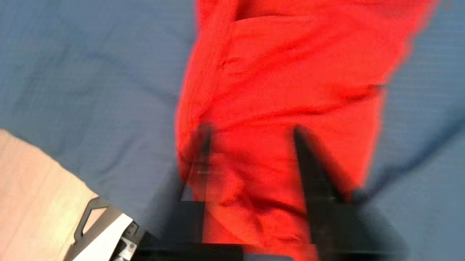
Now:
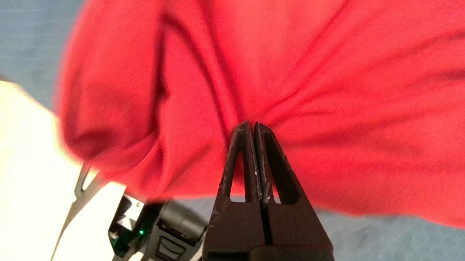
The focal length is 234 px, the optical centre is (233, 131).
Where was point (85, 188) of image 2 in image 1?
[84, 232]
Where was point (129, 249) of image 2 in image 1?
out of view
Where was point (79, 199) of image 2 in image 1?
[79, 243]
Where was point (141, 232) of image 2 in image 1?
out of view
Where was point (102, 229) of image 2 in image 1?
out of view
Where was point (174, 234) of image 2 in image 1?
out of view
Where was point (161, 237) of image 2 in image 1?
out of view
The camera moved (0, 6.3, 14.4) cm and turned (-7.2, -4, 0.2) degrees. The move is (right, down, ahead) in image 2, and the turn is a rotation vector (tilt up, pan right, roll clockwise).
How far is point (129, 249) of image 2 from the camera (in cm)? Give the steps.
In image 1: out of view, so can't triangulate
Estimated depth ≈ 63.8 cm
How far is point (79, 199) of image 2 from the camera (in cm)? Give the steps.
In image 1: (79, 243)
Lens distortion: small
Corrected for the turn = (79, 243) rotated by (7.2, 4, -0.2) degrees = (108, 206)
Disparity in x = 108 − 79 = 29 px
Pixels from centre = 108 − 233 = -125 px
Depth = (focal length × move right − pixels from centre × move ahead) / disparity = (234 × 0 − (-125) × 14.4) / 29 = (0 − (-1800)) / 29 = 1800 / 29 = 62.1 cm
